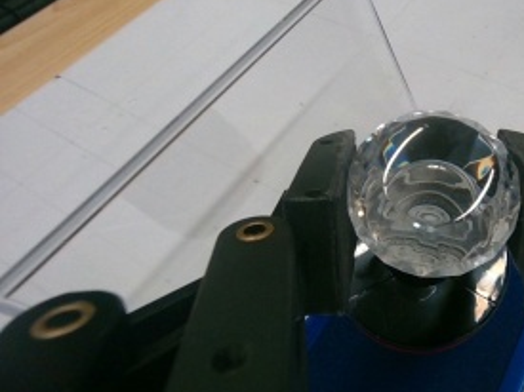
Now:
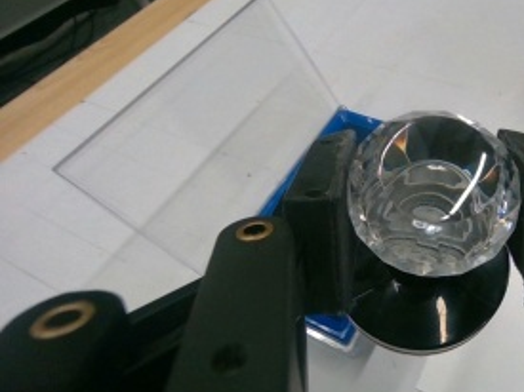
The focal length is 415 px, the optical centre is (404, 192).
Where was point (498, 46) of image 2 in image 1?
out of view
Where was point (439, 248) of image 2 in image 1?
moved
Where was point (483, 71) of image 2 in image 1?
out of view
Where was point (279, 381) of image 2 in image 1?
on the gripper
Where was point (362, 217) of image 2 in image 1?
moved
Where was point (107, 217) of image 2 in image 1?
[88, 265]
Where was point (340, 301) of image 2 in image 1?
on the gripper
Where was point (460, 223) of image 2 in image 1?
moved
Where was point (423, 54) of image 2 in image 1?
out of view
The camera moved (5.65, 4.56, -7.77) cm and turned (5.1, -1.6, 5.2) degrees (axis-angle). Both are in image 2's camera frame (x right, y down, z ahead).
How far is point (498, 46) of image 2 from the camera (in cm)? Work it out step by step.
In image 1: out of view, so can't triangulate
Depth ~ 32.8 cm
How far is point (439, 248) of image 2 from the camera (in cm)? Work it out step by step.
In image 1: it moved, so can't triangulate
Depth ~ 9.1 cm
